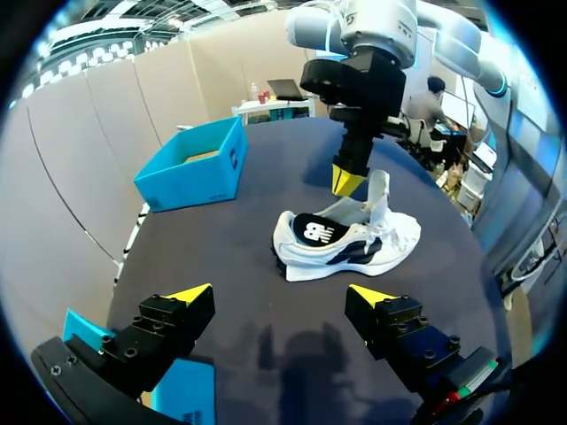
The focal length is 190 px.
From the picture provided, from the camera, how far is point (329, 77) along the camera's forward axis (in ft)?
0.43

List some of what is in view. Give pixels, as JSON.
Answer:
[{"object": "tongue", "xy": [380, 194]}]

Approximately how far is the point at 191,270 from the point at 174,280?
0.05 m

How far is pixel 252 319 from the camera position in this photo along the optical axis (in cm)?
27.9

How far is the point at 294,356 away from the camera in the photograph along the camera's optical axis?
0.23m

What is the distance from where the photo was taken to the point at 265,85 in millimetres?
1908

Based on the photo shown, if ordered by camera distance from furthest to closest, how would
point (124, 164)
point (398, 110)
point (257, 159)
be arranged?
1. point (124, 164)
2. point (257, 159)
3. point (398, 110)

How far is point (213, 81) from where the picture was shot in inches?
75.84

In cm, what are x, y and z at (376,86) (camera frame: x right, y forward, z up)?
(9.6, 13.6, 13.1)

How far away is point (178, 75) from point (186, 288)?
273.1 centimetres

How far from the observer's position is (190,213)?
490mm

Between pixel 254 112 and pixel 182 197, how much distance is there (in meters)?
1.97

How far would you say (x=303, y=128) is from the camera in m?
0.82

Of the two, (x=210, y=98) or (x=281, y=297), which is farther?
(x=210, y=98)

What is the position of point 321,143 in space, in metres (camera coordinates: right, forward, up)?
(0.155, 0.684, 0.287)

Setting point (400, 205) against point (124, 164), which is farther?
point (124, 164)

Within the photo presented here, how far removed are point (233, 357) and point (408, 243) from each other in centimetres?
35.7

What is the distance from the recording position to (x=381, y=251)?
0.28 metres
